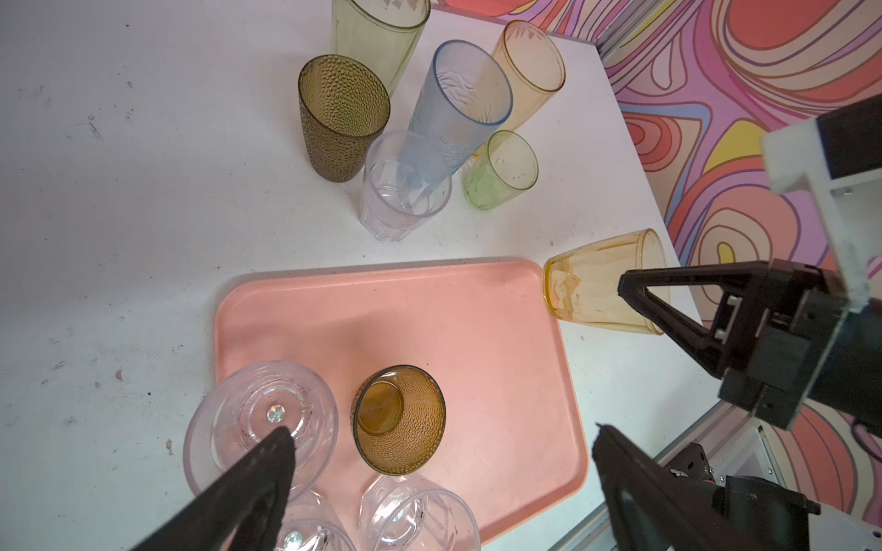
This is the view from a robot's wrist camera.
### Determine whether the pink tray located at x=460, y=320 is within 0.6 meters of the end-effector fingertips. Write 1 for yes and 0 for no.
1

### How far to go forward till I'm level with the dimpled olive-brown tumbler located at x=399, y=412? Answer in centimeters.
Roughly 15.6 centimeters ahead of the tips.

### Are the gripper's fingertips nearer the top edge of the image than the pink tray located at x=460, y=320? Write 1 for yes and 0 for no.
0.

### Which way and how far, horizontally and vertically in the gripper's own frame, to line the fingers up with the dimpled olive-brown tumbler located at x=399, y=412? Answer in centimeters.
You'd move 4.1 centimeters to the left and 16.9 centimeters down.

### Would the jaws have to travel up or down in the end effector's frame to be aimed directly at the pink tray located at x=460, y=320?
In the end effector's frame, pointing straight at the pink tray located at x=460, y=320 requires the gripper to move down.

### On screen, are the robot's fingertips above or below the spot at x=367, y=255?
In the image, the robot's fingertips are below the spot at x=367, y=255.

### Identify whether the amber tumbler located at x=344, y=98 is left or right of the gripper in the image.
Left, judging by the image.

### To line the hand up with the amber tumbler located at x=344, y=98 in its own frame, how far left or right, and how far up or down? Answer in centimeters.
The sideways and vertical offset from the gripper's axis to the amber tumbler located at x=344, y=98 is 9.5 centimeters to the left and 9.4 centimeters up.

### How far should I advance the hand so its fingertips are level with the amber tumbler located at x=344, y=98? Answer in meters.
Still 0.290 meters.

